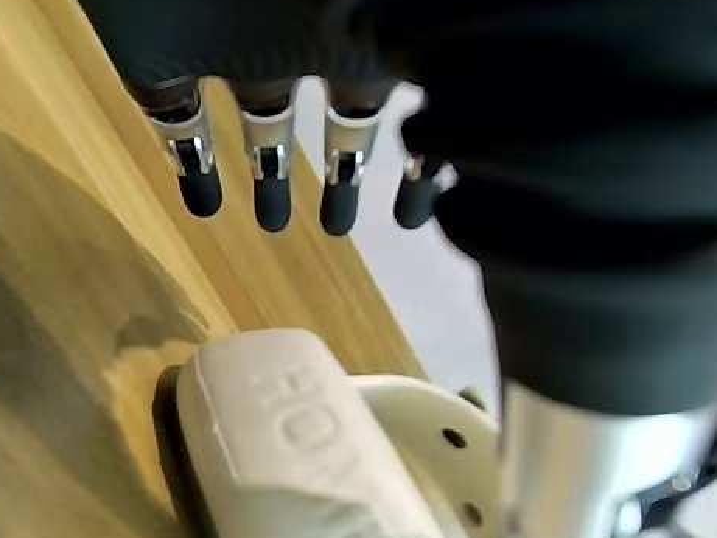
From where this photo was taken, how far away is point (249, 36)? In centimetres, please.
7.8 centimeters
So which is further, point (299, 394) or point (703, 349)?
point (299, 394)
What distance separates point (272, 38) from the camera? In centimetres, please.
7.7 centimeters
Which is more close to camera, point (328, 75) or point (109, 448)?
point (328, 75)
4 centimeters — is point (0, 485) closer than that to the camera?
no
